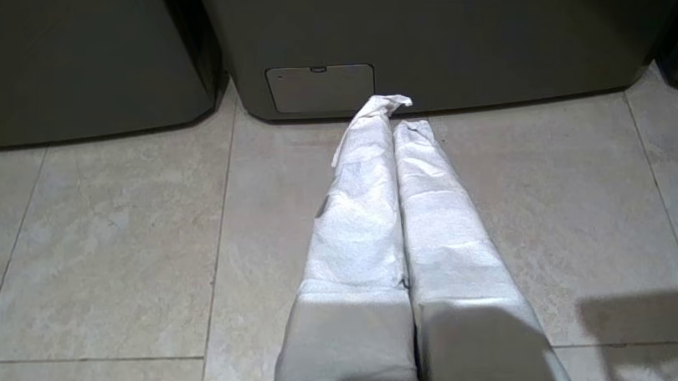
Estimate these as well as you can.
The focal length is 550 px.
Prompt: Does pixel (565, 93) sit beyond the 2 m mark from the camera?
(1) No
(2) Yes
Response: 1

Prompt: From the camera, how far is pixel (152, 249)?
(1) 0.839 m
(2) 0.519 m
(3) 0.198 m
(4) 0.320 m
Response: 1

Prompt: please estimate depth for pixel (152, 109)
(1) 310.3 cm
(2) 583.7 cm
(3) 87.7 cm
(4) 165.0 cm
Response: 3

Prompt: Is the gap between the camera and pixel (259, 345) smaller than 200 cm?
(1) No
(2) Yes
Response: 2

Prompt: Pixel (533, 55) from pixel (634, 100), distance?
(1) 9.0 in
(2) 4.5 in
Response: 1

